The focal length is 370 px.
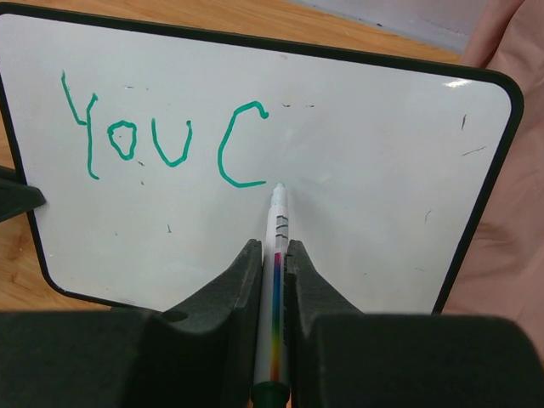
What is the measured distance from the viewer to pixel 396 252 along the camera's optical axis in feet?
0.725

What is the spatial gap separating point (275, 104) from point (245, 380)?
0.490ft

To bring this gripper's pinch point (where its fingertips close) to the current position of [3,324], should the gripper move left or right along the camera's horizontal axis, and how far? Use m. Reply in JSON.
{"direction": "left", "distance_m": 0.027}

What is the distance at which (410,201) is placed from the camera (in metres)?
0.206

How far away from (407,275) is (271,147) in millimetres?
117

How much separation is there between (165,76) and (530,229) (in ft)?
0.952

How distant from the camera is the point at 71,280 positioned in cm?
29.5

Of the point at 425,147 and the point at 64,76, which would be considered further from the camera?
the point at 64,76

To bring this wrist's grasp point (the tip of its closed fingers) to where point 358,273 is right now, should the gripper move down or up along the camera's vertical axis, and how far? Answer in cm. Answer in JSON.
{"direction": "down", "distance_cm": 2.6}

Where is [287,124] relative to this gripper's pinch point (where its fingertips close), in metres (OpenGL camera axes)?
(0.007, 0.063, -0.054)

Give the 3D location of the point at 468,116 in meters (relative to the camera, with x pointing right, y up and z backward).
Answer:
(0.101, 0.045, -0.181)

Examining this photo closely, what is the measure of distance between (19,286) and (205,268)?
19.5 centimetres

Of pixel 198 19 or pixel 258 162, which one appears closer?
pixel 258 162

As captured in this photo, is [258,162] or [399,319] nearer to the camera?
[399,319]

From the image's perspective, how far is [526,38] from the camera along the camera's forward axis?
17.1cm

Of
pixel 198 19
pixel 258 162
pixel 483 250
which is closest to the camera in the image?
pixel 258 162

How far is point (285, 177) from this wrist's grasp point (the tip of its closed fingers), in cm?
7.5

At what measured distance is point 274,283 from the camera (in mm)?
114

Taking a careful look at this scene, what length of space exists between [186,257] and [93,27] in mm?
149

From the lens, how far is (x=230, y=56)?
0.639 ft

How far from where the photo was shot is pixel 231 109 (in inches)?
8.13

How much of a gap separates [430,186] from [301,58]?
10.0cm

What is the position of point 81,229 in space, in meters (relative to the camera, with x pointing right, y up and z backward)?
(-0.137, -0.018, -0.270)

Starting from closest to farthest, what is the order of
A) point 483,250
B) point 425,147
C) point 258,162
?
point 425,147
point 258,162
point 483,250

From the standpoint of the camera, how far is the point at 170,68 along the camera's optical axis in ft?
0.670

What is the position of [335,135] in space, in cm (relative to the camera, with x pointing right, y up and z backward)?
(3.5, 3.8, -20.0)

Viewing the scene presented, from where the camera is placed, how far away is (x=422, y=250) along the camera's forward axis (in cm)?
21.7
